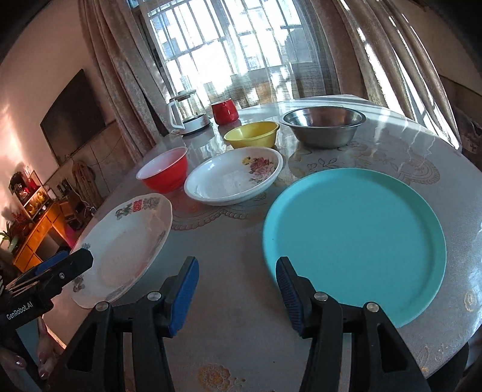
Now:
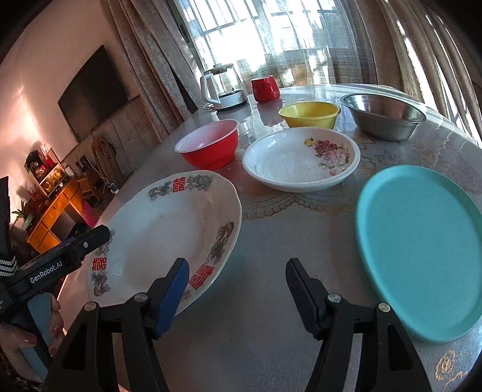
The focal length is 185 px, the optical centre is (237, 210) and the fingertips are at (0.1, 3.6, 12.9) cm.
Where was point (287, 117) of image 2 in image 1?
[230, 141]
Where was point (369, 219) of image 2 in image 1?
[280, 223]
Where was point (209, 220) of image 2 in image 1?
[155, 233]
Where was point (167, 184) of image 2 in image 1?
[129, 205]
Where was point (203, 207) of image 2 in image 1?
[153, 223]
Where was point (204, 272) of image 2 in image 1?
[137, 273]
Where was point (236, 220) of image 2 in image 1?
[167, 230]
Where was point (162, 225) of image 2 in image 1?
[125, 238]
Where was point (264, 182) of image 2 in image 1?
[197, 199]
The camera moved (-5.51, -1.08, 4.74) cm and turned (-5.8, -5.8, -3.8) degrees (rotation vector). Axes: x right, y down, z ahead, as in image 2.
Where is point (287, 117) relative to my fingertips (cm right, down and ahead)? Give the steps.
Same point in image 1: (230, 141)
Lens distortion: too large to triangulate
Estimated depth ≈ 27.0 cm
Right of the camera ≈ 8.4 cm
Down from the camera ≈ -15.2 cm
Offset = (right, down, depth) - fingertips = (8.4, -15.2, 27.0) - (0.1, 3.6, 12.9) = (8.3, -18.8, 14.1) cm
Between the fingers? no
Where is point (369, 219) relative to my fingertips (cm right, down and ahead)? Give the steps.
Same point in image 1: (280, 223)
Lens distortion: too large to triangulate
Estimated depth ≈ 13.4 cm
Right of the camera ≈ 11.8 cm
Down from the camera ≈ 0.9 cm
Offset = (right, down, depth) - fingertips = (11.8, 0.9, 13.4) - (0.1, 3.6, 12.9) = (11.7, -2.7, 0.5) cm
Between the fingers? no
